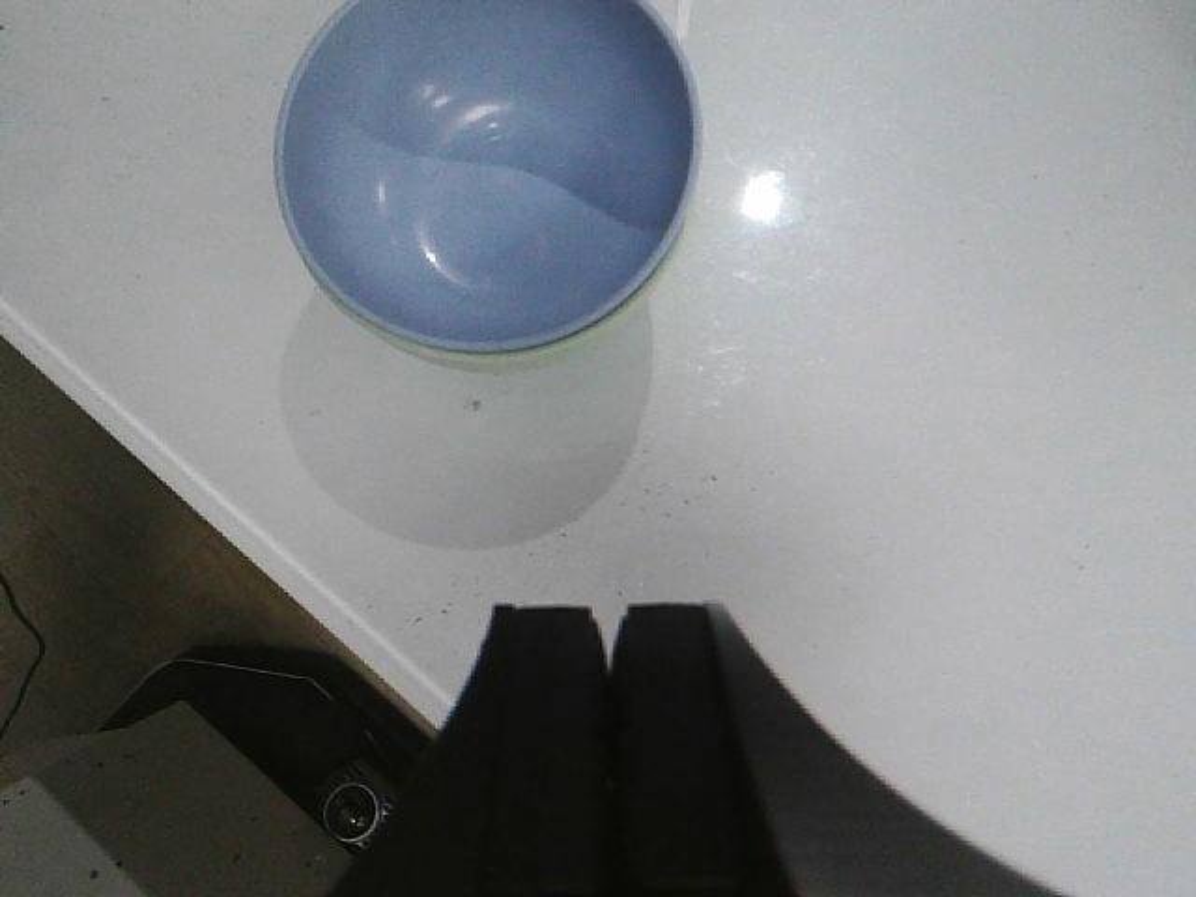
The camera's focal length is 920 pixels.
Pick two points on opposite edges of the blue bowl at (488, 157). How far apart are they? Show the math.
Real span ≈ 13.2 cm
Opposite edges: (277, 176), (692, 176)
Apparent span = 692 - 277 = 415 px
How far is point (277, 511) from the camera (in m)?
0.33
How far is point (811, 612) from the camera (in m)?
0.32
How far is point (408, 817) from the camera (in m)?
0.08
